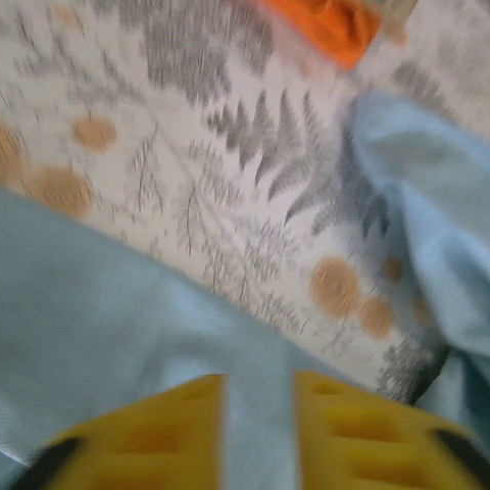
Question: How far away from the viewer does the blue fabric @ 487,234 sit? A rough figure will do. Write numbers in words.
Answer: two hundred forty-three millimetres

Question: left or right of the jaws: the blue fabric @ 487,234
Answer: right

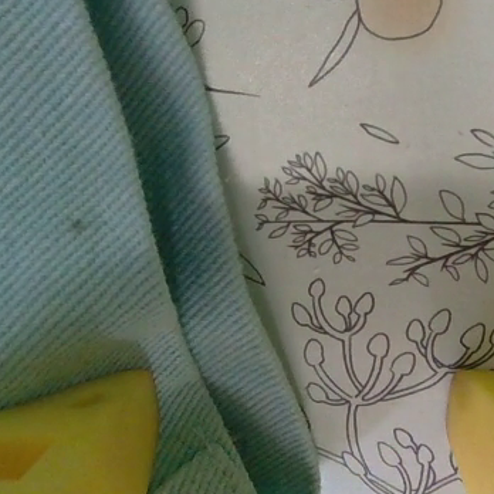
Question: How far away from the viewer does the blue cloth @ 37,247 sit? A rough figure will do. Write numbers in words.
Answer: eighty-one millimetres

Question: left or right of the jaws: the blue cloth @ 37,247
Answer: left

